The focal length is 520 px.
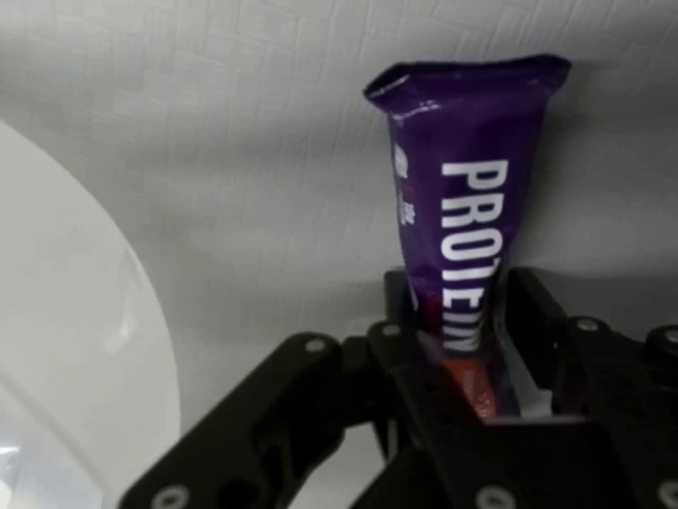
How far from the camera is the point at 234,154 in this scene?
0.515 feet

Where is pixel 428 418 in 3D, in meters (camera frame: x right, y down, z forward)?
(0.015, 0.028, 0.087)

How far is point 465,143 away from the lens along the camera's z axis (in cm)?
11.8

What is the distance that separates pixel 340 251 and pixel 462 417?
90 millimetres

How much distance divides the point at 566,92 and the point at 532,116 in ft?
0.09

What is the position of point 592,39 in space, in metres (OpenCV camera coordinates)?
(0.064, -0.054, 0.126)

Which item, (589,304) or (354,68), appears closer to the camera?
(354,68)

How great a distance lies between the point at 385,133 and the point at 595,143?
5.9cm

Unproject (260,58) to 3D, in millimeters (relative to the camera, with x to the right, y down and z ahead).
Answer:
(-21, -53, 141)

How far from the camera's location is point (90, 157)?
0.538 feet

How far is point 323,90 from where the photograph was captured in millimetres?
143

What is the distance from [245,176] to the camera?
0.16 metres

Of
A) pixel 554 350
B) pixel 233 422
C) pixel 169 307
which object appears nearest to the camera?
pixel 233 422

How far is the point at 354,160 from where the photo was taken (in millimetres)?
153

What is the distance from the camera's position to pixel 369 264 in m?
0.17

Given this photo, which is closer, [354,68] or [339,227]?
[354,68]

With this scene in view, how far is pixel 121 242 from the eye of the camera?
173mm

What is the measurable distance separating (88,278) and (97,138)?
4.8 centimetres

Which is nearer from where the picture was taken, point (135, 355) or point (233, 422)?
point (233, 422)

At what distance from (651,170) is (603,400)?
8.5 centimetres

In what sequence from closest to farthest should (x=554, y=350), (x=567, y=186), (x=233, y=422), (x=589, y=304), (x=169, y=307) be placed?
(x=233, y=422), (x=554, y=350), (x=567, y=186), (x=589, y=304), (x=169, y=307)

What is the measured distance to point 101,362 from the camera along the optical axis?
0.19 meters

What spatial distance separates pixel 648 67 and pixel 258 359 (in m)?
0.16
